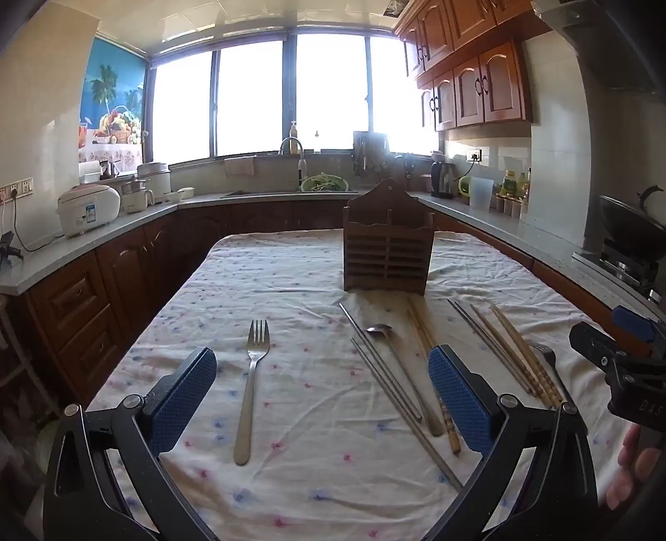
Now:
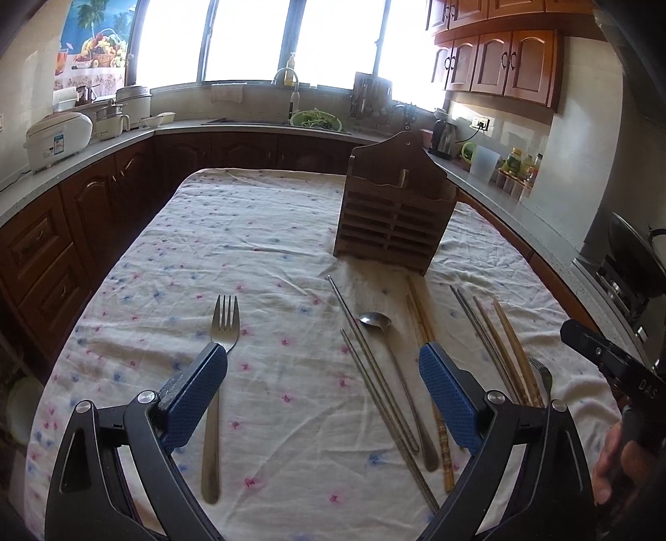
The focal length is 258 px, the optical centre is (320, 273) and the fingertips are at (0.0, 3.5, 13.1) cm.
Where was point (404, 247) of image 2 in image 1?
[400, 273]
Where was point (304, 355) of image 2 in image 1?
[321, 356]
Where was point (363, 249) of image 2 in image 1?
[367, 282]
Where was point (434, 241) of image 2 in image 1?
[424, 264]
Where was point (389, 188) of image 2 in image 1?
[379, 226]
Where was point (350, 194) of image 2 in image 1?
[349, 237]
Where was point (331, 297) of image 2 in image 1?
[342, 317]
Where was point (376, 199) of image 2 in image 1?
[370, 238]
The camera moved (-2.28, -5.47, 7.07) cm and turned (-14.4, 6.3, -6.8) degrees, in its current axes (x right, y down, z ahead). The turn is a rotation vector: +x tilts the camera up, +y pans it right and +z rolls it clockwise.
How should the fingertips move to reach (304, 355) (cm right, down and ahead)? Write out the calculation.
In image 1: (321, 356)
Lens distortion: small
Without the rotation = (321, 356) rotated by (14.4, -6.3, 6.8) degrees = (287, 287)
Disparity in y = 287 - 355 = -68 px
Pixels from centre = 287 - 273 = 14 px
Depth = (focal length · move down - pixels from centre · move ahead) / disparity = (258 · (-5.47) - 14 · 7.07) / (-68) = (-1411.26 - 98.98) / (-68) = -1510.24 / (-68) = 22.2 cm
Right of the camera ≈ -1.5 cm
Down from the camera ≈ 7.3 cm
Offset = (right, down, depth) - fingertips = (-1.5, 7.3, 22.2) - (0.0, 3.5, 13.1) = (-1.5, 3.8, 9.1) cm
Between the fingers? no
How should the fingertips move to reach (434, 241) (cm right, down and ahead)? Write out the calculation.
In image 1: (424, 264)
Lens distortion: small
Without the rotation = (424, 264) rotated by (14.4, -6.3, 6.8) degrees = (399, 210)
Disparity in x = 399 - 434 = -35 px
Pixels from centre = 399 - 320 = 79 px
Depth = (focal length · move right - pixels from centre · move ahead) / disparity = (258 · (-2.28) - 79 · 7.07) / (-35) = (-588.24 - 558.53) / (-35) = -1146.77 / (-35) = 32.8 cm
Right of the camera ≈ 15.8 cm
Down from the camera ≈ -4.4 cm
Offset = (right, down, depth) - fingertips = (15.8, -4.4, 32.8) - (0.0, 3.5, 13.1) = (15.8, -7.9, 19.7) cm
Between the fingers? no
